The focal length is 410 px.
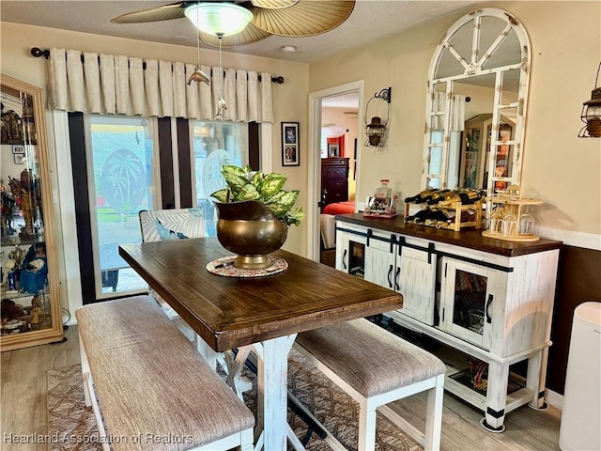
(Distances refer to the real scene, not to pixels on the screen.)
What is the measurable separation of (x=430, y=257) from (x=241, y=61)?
266 centimetres

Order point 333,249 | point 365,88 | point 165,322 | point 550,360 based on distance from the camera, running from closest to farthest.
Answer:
point 165,322 < point 550,360 < point 365,88 < point 333,249

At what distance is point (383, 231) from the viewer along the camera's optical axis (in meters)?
2.74

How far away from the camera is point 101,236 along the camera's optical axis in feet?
11.6

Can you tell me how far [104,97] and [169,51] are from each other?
72cm

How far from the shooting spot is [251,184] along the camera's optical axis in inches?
69.9

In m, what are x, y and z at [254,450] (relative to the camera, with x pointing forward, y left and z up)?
(1.64, 0.18, -0.91)

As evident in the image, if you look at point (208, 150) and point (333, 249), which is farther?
point (333, 249)

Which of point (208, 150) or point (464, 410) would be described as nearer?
point (464, 410)

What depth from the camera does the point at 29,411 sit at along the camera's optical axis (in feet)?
7.47

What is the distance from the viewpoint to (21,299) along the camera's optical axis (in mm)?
3113

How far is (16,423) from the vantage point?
2.17 m

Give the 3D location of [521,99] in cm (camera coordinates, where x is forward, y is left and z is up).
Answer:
(236, -128, 73)

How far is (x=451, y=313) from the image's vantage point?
2.34 m

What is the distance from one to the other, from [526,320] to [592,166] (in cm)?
86

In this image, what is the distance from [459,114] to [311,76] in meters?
1.96

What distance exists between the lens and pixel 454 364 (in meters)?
2.69

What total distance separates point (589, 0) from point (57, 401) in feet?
11.8

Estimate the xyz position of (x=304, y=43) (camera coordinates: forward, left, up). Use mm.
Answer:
(3533, -37, 1578)

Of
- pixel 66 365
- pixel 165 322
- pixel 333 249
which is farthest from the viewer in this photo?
pixel 333 249

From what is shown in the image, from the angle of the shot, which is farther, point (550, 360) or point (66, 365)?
point (66, 365)

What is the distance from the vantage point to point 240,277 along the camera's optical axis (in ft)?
5.75

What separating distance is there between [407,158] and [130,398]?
2.55 m
